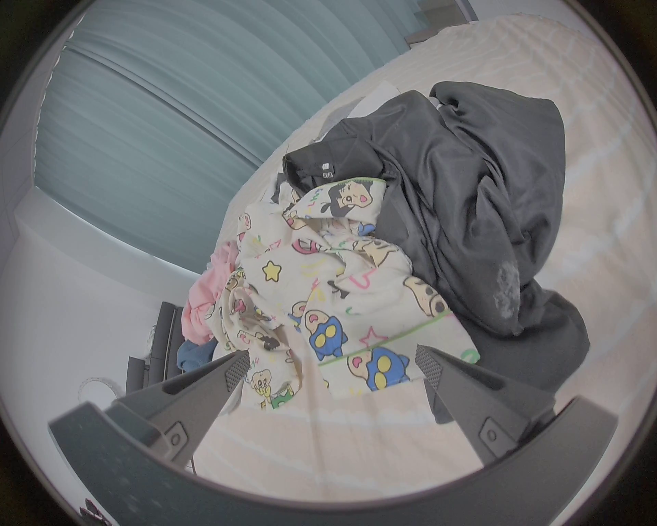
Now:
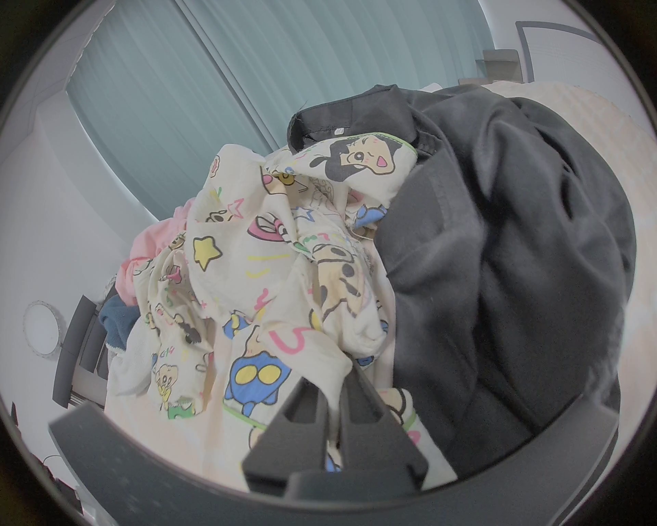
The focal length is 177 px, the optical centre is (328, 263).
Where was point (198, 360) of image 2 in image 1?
[285, 356]
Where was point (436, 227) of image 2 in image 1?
[406, 233]
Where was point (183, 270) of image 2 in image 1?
[246, 300]
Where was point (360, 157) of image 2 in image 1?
[350, 199]
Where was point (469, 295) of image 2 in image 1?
[428, 270]
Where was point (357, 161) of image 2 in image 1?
[349, 202]
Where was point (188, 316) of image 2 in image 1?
[263, 331]
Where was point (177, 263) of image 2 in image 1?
[238, 297]
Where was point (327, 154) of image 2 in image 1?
[329, 200]
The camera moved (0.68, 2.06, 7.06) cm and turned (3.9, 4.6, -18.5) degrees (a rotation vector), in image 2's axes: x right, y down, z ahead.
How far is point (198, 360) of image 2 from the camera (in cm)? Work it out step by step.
In image 1: (285, 356)
Lens distortion: too large to triangulate
Depth ≈ 12.8 cm
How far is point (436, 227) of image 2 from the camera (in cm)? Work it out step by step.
In image 1: (406, 233)
Lens distortion: too large to triangulate
Depth ≈ 6.5 cm
